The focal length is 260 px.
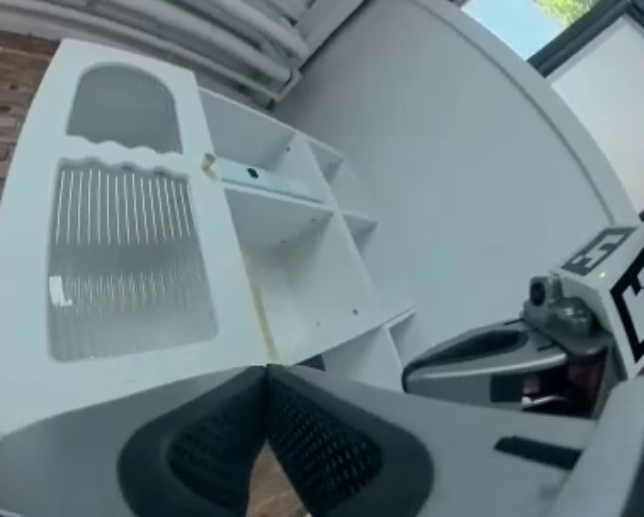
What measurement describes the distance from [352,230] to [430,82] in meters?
0.819

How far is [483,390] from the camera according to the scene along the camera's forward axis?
0.144 metres

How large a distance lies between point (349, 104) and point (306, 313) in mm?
1147

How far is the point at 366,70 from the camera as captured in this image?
123.0cm

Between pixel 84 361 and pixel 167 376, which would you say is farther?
pixel 167 376

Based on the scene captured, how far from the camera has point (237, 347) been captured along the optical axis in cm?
31.0

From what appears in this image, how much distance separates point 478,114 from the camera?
957 millimetres

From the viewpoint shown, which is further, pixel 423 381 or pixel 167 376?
pixel 167 376

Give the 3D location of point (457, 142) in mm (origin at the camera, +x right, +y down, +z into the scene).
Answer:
(597, -481, 1010)

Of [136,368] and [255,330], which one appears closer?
[136,368]

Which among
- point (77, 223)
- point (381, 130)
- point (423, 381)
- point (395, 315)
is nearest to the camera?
point (423, 381)

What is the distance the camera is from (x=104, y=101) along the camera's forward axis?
0.285 m

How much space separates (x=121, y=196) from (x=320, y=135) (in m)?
1.335

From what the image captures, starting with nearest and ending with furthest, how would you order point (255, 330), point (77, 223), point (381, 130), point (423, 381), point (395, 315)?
point (423, 381)
point (77, 223)
point (255, 330)
point (395, 315)
point (381, 130)

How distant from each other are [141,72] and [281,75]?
109.9cm

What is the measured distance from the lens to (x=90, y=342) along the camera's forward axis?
0.632 ft

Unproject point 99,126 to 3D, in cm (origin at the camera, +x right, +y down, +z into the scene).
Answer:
(-33.0, -20.2, 26.7)

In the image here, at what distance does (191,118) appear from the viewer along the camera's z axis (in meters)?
0.413

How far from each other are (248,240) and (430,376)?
0.636 m

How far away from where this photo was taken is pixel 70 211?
0.211m

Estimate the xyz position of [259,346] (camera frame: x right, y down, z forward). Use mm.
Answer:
(-82, 121, 334)

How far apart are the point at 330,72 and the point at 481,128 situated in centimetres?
93.9

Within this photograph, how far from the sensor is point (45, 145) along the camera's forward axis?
0.632 ft
